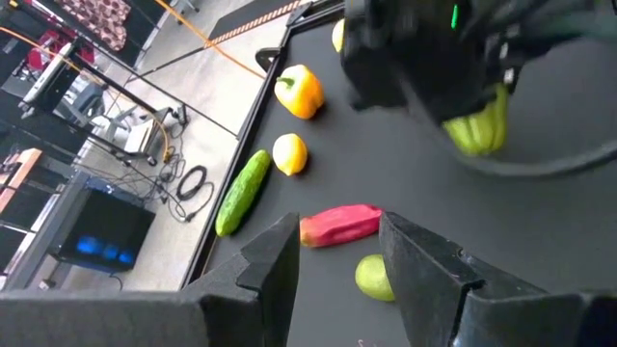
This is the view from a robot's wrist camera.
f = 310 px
How far ahead of the fingertips is the chili, measured along the gripper's pointing direction? A rough figure will do. Say it as you would aloud.
Twenty-five centimetres
